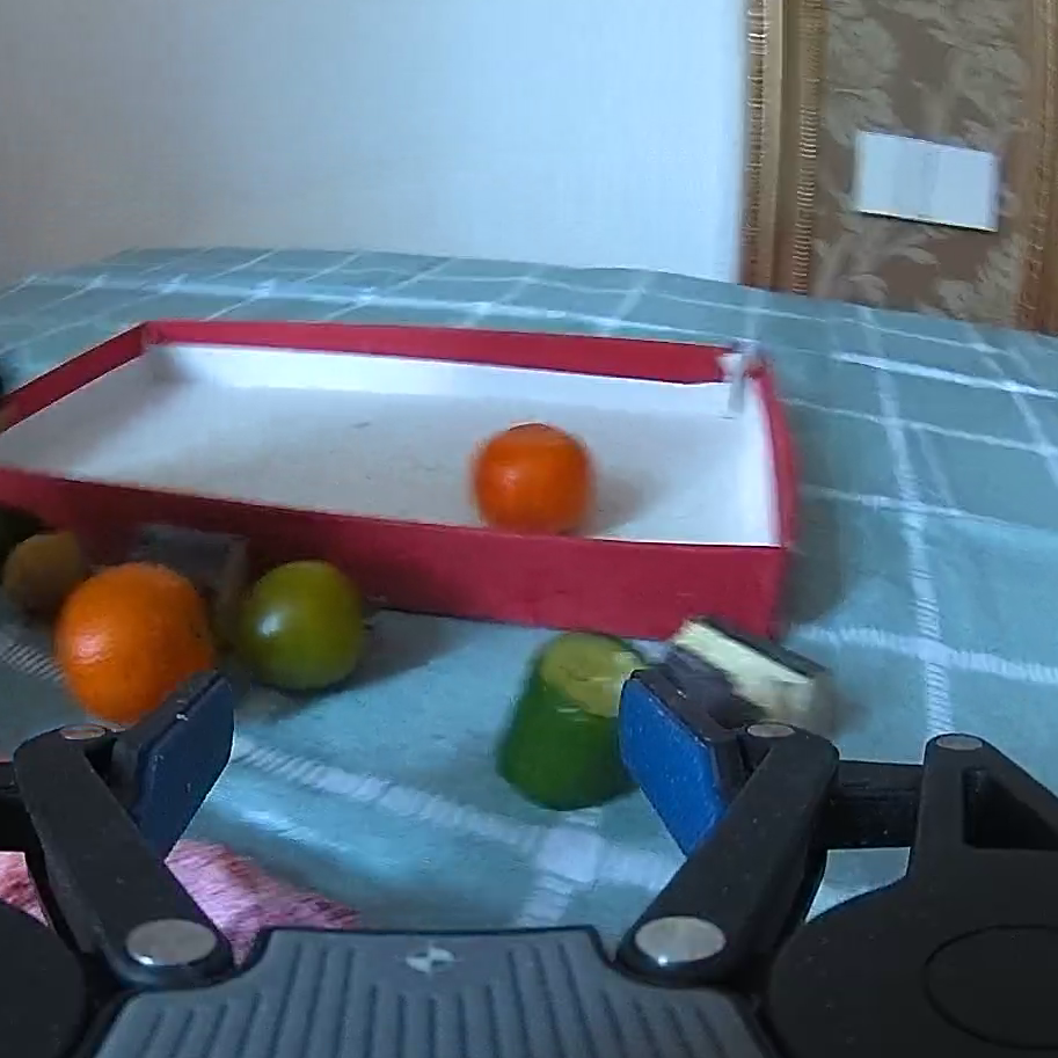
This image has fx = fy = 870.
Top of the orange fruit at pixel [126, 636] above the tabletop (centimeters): 4
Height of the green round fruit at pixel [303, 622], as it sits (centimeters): 3
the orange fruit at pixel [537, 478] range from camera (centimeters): 29
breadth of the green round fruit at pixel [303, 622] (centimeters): 3
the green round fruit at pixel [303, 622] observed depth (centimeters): 22
